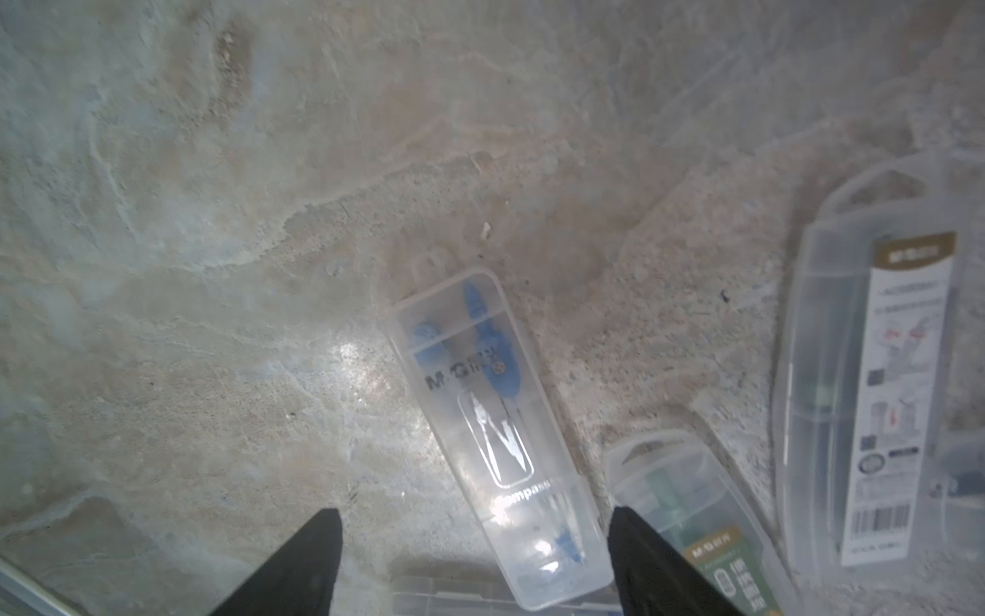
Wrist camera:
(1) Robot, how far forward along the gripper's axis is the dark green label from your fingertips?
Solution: About 1.6 cm.
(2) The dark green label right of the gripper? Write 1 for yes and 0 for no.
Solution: 1
